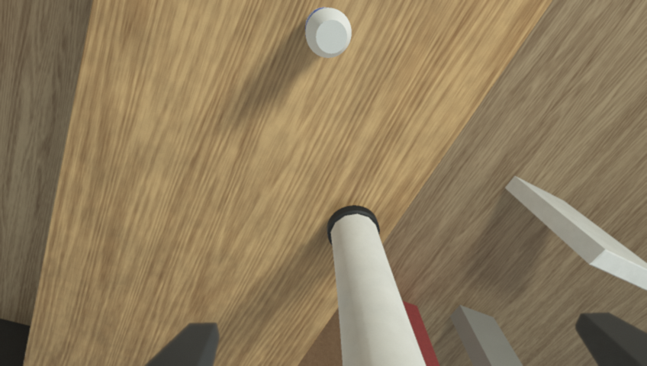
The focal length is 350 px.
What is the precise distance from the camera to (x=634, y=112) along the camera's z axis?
1.553 meters

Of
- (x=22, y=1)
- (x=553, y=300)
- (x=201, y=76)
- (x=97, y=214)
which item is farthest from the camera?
(x=553, y=300)

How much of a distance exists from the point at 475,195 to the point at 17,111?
2039 millimetres

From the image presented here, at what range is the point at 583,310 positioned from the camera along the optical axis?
2.128 m

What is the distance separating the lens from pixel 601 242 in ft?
4.089

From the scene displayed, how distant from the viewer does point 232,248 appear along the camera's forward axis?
61.6 cm

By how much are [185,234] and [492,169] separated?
148.4cm

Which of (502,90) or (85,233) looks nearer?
(85,233)

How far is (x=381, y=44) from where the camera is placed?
0.474 meters

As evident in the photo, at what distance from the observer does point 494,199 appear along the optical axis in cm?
172.4

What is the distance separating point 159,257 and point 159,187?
143 mm

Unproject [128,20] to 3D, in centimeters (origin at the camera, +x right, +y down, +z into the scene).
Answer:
(-24.9, -20.8, 44.4)

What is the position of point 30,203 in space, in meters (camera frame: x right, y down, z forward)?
(-1.349, 0.093, 1.599)

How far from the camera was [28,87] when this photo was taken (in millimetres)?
1369

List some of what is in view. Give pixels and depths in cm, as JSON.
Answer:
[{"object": "bottle", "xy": [327, 32], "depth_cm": 33.1}]

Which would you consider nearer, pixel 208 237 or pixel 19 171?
pixel 208 237

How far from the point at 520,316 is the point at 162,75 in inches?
93.78

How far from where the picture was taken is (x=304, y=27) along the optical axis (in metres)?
0.459
